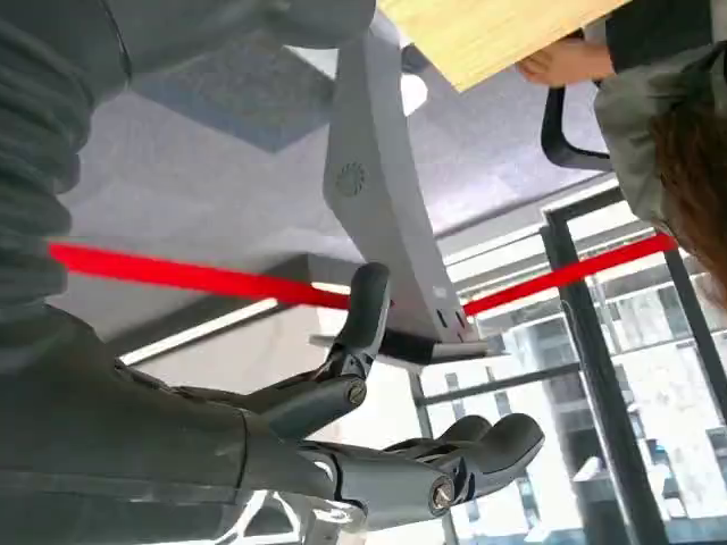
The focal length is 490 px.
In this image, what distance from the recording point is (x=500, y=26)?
468 millimetres

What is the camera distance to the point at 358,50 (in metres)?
1.175

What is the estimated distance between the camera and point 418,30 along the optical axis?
0.451m

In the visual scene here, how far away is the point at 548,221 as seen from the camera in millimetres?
2775

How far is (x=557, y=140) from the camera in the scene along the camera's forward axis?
0.924 metres

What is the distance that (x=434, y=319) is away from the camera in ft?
3.436

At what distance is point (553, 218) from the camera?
2.774 meters

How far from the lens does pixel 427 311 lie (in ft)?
3.430
